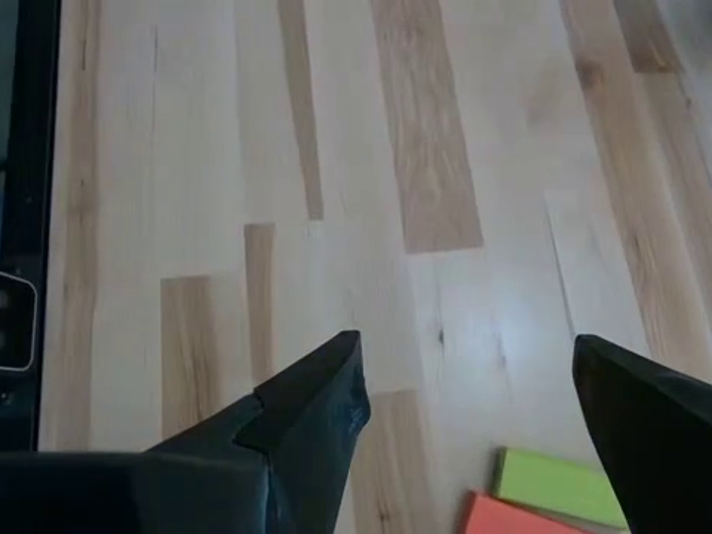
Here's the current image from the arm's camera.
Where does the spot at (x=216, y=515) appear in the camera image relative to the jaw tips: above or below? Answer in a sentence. The spot at (x=216, y=515) appears below the jaw tips in the camera image.
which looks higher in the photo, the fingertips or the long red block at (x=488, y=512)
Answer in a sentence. The fingertips are higher in the photo.
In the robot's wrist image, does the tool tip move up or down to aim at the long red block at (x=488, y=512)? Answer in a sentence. Per the wrist feed, pointing the jaws at the long red block at (x=488, y=512) needs a move down.
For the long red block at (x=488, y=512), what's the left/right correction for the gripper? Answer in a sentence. Taken left-right from the claw, the long red block at (x=488, y=512) is located 0.7 inches to the right.
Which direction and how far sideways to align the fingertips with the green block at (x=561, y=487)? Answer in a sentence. Relative to the jaws, the side-to-side position of the green block at (x=561, y=487) is 2.1 inches to the right.
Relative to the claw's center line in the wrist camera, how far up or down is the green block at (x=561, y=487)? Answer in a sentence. In gripper coordinates, the vertical delta from the gripper's pointing axis to the green block at (x=561, y=487) is 5.1 inches down.
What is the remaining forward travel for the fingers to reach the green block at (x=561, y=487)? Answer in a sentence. Along where the gripper points, the separation between its tips and the green block at (x=561, y=487) is 3.5 inches.
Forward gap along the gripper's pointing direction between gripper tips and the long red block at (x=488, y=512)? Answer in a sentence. The gripper's remaining advance to be level with the long red block at (x=488, y=512) is 3.1 inches.
